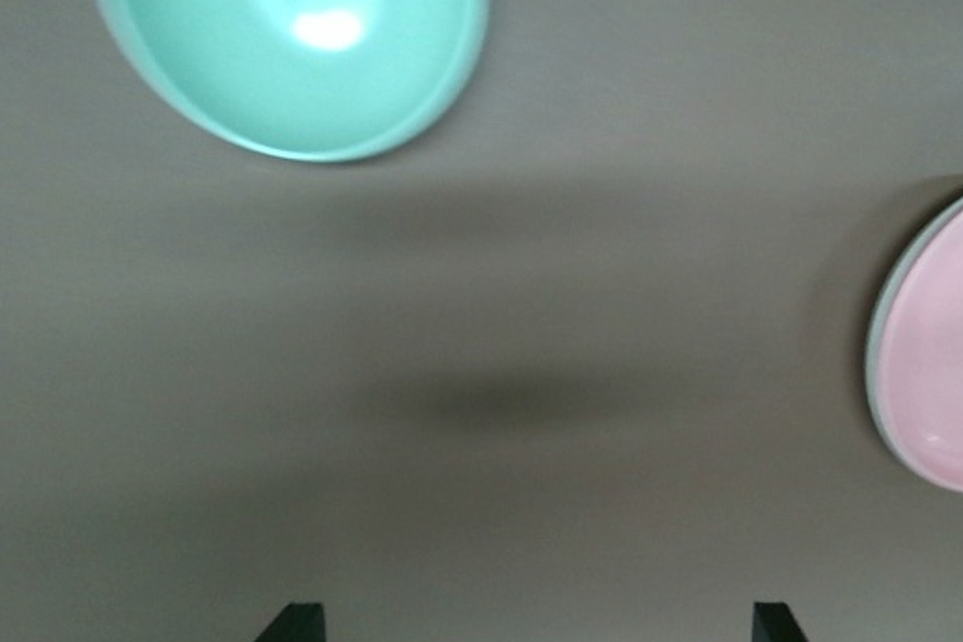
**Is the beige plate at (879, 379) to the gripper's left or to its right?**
Right.

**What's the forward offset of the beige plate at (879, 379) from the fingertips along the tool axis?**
About 25.3 cm.

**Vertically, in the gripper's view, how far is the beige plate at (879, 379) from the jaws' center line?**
2.1 cm up.

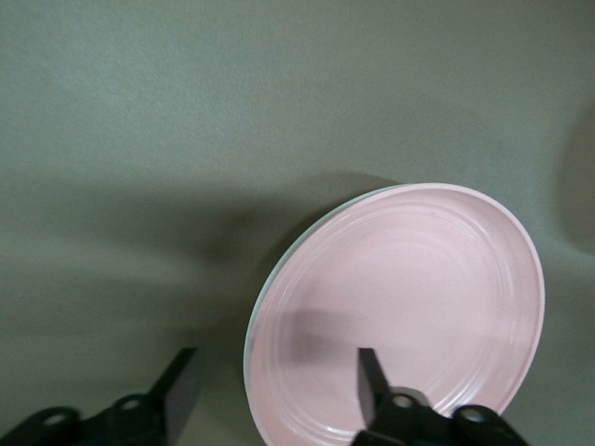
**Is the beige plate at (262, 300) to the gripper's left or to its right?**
Left.

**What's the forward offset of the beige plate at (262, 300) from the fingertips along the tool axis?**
About 3.6 cm.

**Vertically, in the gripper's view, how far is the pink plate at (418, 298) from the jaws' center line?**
0.8 cm up.

